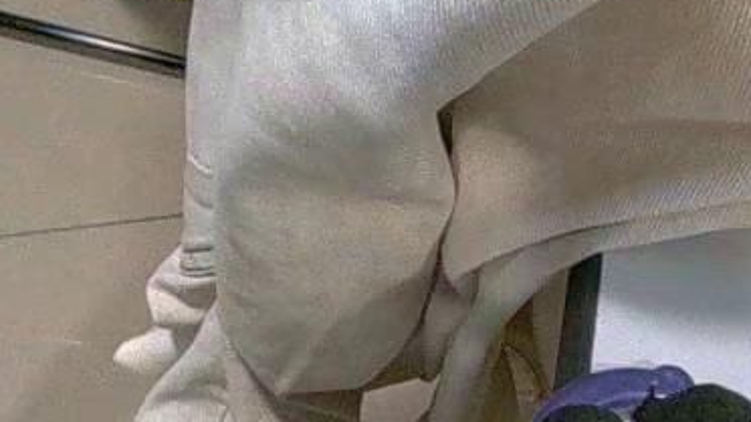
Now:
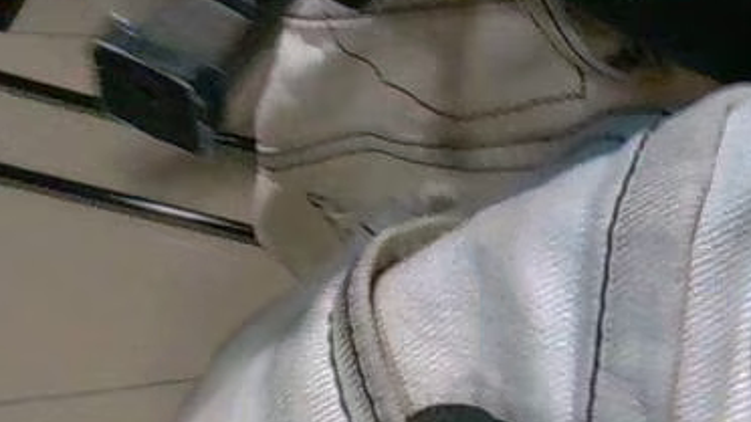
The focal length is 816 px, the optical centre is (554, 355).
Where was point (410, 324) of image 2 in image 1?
out of view
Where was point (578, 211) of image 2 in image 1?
out of view
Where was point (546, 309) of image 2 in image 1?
out of view
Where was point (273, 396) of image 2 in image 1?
out of view
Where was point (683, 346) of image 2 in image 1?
out of view
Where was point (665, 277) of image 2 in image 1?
out of view
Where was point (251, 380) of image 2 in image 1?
out of view
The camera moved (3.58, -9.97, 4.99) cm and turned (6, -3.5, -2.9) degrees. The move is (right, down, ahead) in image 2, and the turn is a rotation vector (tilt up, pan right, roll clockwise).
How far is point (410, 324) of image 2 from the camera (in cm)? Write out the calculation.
Match in image 1: out of view, so can't triangulate
Estimated depth ≈ 11.3 cm
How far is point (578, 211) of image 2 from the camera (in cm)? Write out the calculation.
Match in image 1: out of view, so can't triangulate
Estimated depth ≈ 10.3 cm
